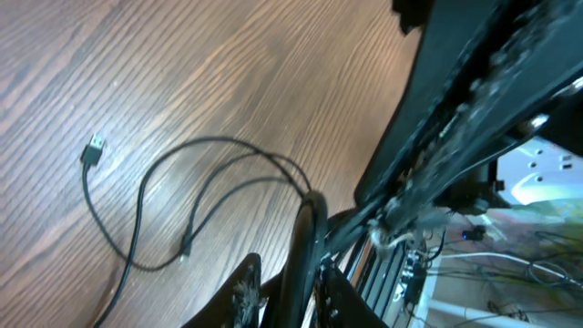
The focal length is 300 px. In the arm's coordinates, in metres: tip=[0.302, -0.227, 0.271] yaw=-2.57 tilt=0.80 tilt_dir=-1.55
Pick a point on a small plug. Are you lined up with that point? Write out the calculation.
Small plug: at (94, 149)
Where the gripper would land if lowered straight down: (174, 236)
Offset right in the picture ≈ -0.089 m
Offset up in the picture ≈ 0.091 m
Picture right, in the arm's axes = (cos(yaw), sin(yaw)) = (cos(-2.57), sin(-2.57)) = (-0.841, -0.541)
Picture up, in the arm's axes = (-sin(yaw), cos(yaw)) = (0.541, -0.841)
Move = offset right * picture right + offset up * picture up = -0.089 * (-0.841, -0.541) + 0.091 * (0.541, -0.841) = (0.124, -0.028) m
Goal = tip + move = (0.302, -0.227) + (0.124, -0.028) = (0.426, -0.255) m
Distance to move = sqrt(0.124^2 + (-0.028)^2) = 0.127 m
Lined up (within 0.02 m)? 0.127 >= 0.02, so no
